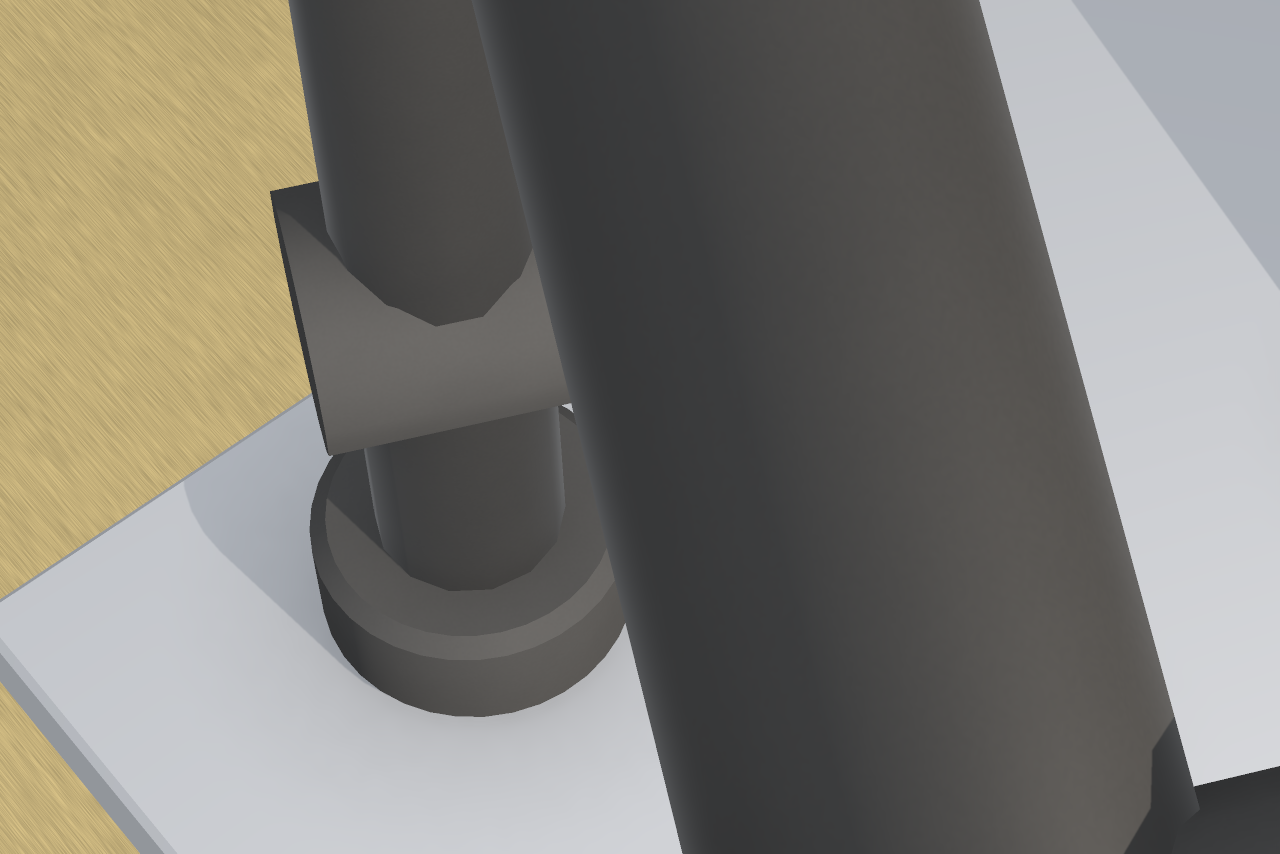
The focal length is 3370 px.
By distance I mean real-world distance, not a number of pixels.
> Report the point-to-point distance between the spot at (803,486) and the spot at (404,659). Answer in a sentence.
In the real scene, the spot at (803,486) and the spot at (404,659) are separated by 50.0 cm, point to point.
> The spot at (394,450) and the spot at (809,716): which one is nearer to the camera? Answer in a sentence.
For the spot at (394,450) versus the spot at (809,716), closer to the camera is the spot at (809,716).
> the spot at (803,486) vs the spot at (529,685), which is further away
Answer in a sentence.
From the camera's viewpoint, the farther of the spot at (803,486) and the spot at (529,685) is the spot at (529,685).
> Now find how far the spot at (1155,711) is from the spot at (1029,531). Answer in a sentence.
The Euclidean distance from the spot at (1029,531) to the spot at (1155,711) measures 1.9 cm.
